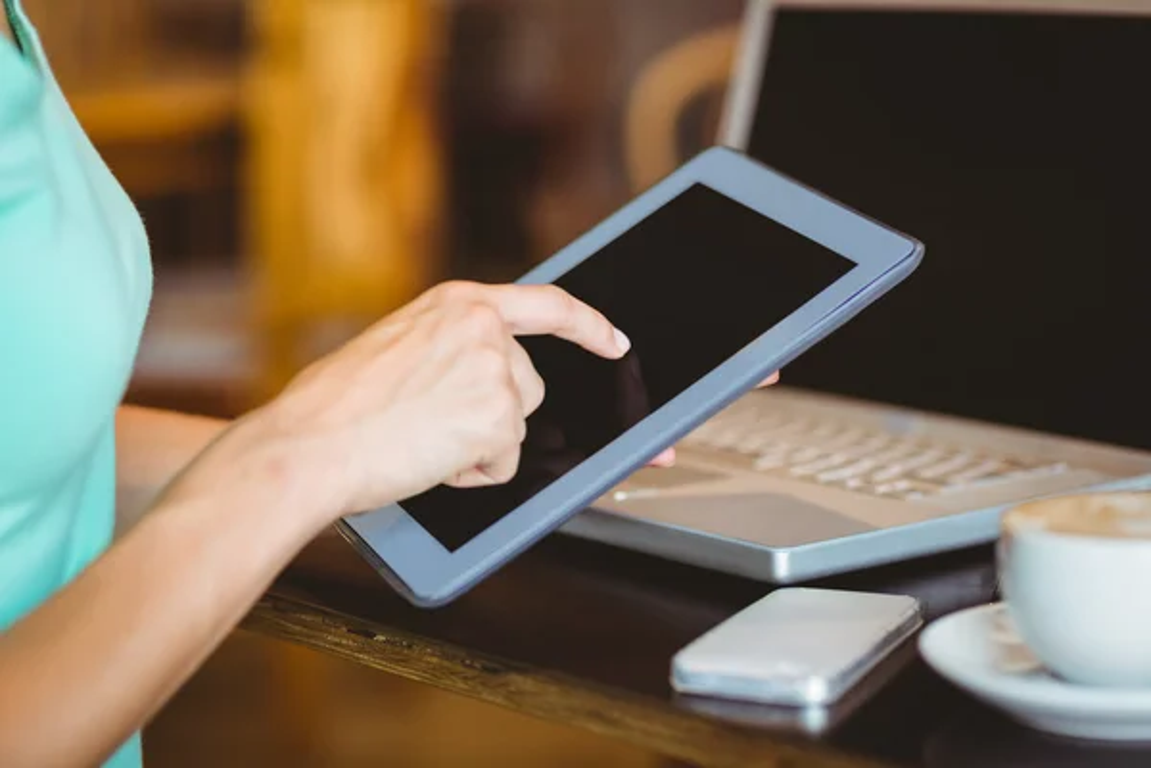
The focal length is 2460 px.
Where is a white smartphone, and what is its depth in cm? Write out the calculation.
Pixel: (797, 648)
Edge pixels: (672, 676), (919, 617)
Size in pixels = √((919 - 672)² + (676 - 617)²) = 254 px
True size ≈ 8.5 cm
Distance from the camera = focal length × true size / size in pixels = 2460 × 8.5 / 254 = 82.3 cm
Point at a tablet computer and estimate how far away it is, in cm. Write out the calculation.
Pixel: (683, 361)
Edge pixels: (390, 580), (827, 200)
Size in pixels = √((827 - 390)² + (580 - 200)²) = 579 px
True size ≈ 21.0 cm
Distance from the camera = focal length × true size / size in pixels = 2460 × 21.0 / 579 = 89.2 cm
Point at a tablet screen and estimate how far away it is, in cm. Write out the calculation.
Pixel: (670, 331)
Edge pixels: (432, 534), (777, 223)
Size in pixels = √((777 - 432)² + (534 - 223)²) = 464 px
True size ≈ 17.1 cm
Distance from the camera = focal length × true size / size in pixels = 2460 × 17.1 / 464 = 90.7 cm
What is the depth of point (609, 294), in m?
0.945
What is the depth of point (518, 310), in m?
0.878
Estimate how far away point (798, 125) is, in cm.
122.4
